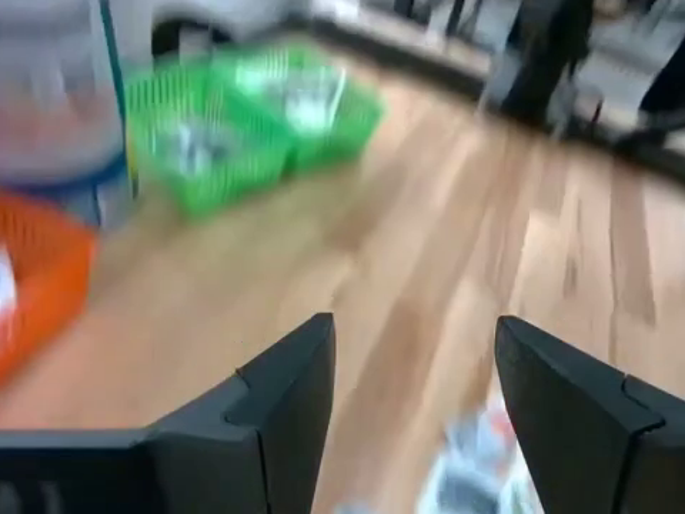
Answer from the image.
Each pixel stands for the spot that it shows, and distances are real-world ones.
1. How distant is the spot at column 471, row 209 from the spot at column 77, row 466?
Straight line: 0.461 m.
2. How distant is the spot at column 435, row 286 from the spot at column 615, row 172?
Straight line: 0.366 m.
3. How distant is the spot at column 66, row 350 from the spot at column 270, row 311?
Straight line: 0.125 m.
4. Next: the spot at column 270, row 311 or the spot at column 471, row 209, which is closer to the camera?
The spot at column 270, row 311 is the nearer one.
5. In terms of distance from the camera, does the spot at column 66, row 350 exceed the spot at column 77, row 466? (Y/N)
Y
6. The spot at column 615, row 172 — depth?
0.575 m.
